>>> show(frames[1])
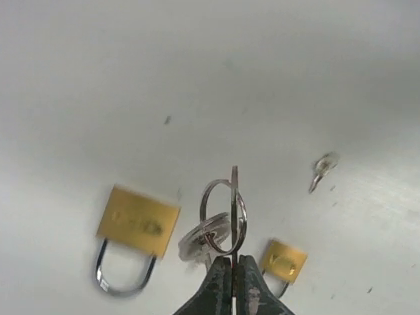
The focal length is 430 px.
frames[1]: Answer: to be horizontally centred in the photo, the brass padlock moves right.
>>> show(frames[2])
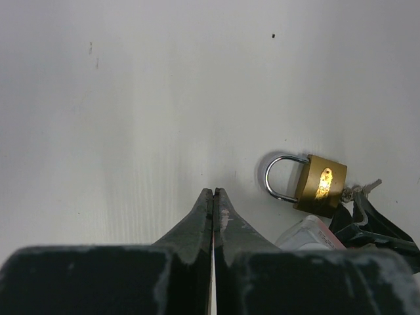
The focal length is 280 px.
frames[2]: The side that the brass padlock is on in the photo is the right.
